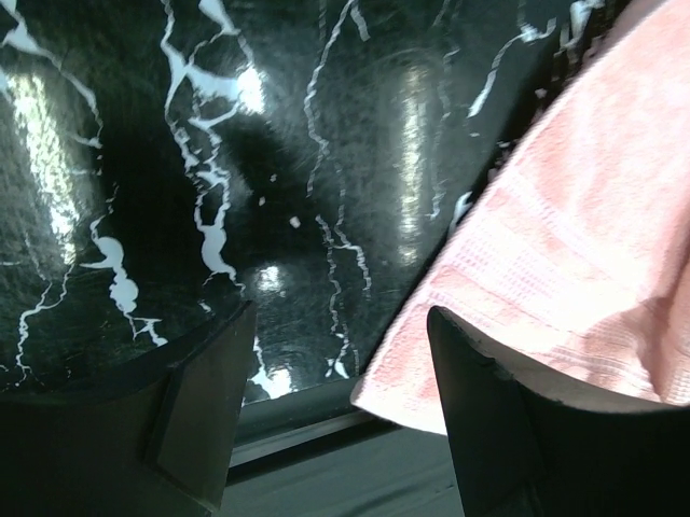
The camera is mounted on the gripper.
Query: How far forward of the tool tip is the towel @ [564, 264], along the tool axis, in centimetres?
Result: Roughly 6.6 cm.
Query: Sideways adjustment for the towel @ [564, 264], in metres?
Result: Approximately 0.120 m to the right.
